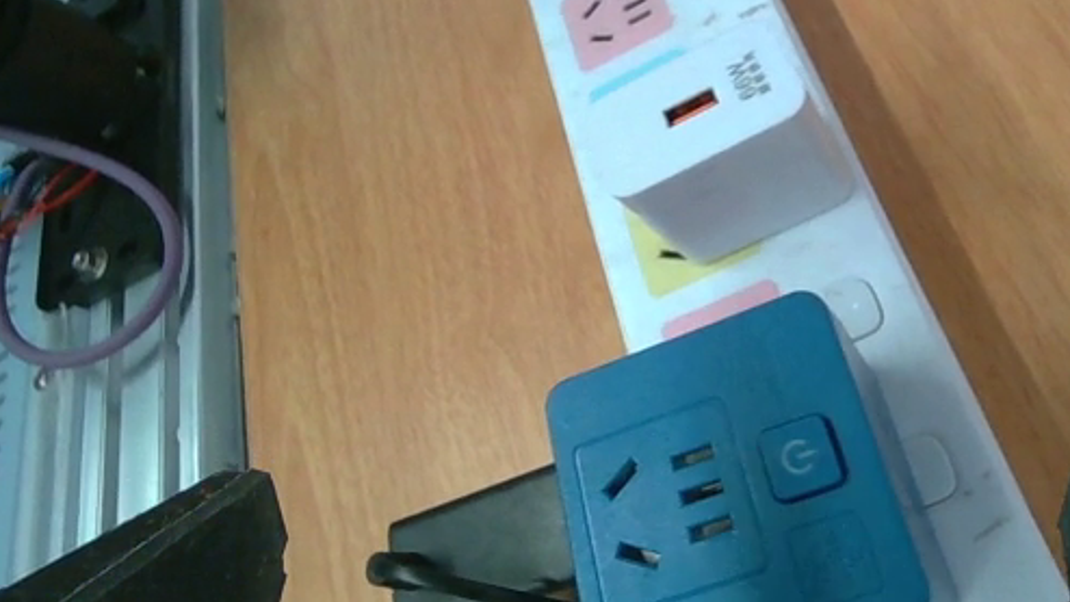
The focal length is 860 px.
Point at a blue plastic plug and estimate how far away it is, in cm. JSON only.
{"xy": [739, 535], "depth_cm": 14.4}
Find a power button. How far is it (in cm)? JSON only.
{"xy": [802, 457], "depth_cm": 14.3}
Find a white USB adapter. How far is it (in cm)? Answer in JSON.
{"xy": [715, 146], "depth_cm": 18.6}
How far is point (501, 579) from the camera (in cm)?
17.6
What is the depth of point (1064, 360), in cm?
21.7
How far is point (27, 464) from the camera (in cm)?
33.9
